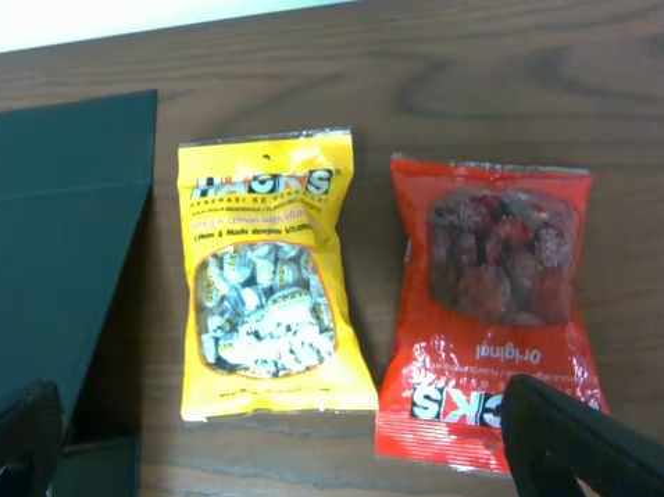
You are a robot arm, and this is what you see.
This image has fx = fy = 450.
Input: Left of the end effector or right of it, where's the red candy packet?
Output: Right
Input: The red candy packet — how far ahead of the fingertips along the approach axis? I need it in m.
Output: 0.119 metres
